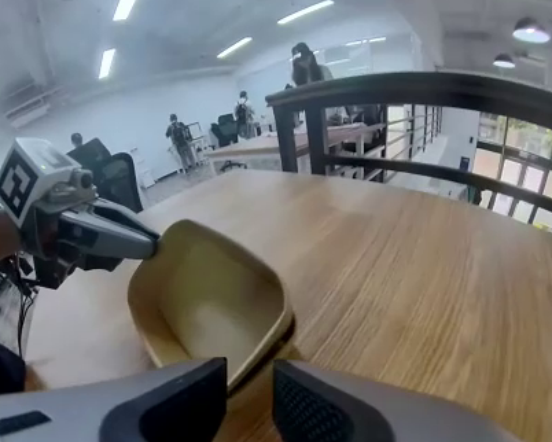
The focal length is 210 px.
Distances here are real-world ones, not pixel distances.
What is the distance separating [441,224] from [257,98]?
678.3 centimetres

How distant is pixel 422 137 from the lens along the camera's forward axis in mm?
3411

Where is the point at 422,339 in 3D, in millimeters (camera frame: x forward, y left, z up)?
(166, -151, -111)

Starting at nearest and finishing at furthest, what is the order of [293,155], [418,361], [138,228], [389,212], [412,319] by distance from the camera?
[418,361]
[412,319]
[138,228]
[389,212]
[293,155]

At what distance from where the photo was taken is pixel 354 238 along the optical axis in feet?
1.09

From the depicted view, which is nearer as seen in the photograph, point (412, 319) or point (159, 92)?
point (412, 319)

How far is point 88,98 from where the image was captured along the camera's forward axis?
368.5 centimetres

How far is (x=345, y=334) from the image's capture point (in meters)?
0.19

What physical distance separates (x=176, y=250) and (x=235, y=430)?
0.19m

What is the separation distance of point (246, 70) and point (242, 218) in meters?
6.92

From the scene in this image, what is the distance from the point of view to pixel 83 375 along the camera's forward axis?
149 mm

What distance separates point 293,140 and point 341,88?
299mm

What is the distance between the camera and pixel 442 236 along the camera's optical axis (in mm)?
303

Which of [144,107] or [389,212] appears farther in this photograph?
[144,107]

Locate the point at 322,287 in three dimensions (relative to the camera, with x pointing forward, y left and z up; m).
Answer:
(0.249, -0.059, -0.082)

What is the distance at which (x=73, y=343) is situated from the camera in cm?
19.1

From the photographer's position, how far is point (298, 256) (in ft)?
1.02

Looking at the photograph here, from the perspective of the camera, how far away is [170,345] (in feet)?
0.53

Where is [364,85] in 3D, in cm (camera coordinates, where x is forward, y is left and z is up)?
(51.6, -24.2, 36.9)

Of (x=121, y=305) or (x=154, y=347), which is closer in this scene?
(x=154, y=347)

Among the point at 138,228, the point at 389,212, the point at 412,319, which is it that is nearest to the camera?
the point at 412,319

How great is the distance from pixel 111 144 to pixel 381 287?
6275 mm

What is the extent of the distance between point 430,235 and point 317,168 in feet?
1.67
